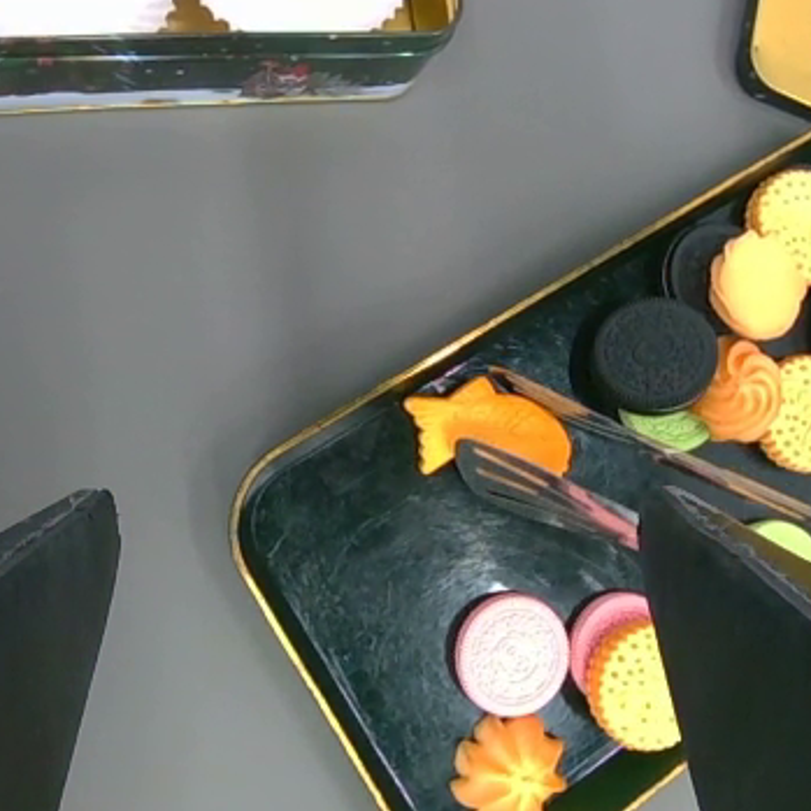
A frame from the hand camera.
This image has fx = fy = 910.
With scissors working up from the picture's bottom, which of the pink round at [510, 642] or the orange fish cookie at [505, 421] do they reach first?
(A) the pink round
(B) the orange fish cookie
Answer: (A) the pink round
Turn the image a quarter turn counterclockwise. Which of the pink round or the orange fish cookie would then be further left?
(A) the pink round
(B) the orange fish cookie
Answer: (B) the orange fish cookie
